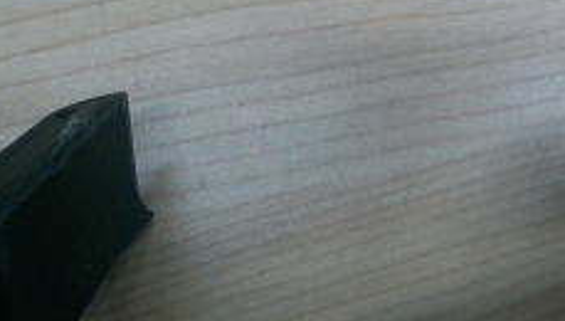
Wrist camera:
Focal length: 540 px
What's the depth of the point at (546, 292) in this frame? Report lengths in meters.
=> I'd estimate 0.095m.
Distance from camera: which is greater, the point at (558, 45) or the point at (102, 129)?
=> Looks like the point at (558, 45).
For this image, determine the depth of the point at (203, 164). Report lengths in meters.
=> 0.107m from the camera.
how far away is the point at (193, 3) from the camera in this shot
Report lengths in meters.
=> Roughly 0.120m from the viewpoint.
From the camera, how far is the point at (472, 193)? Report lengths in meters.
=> It's about 0.101m away.
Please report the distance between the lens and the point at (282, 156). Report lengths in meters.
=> Close to 0.106m.
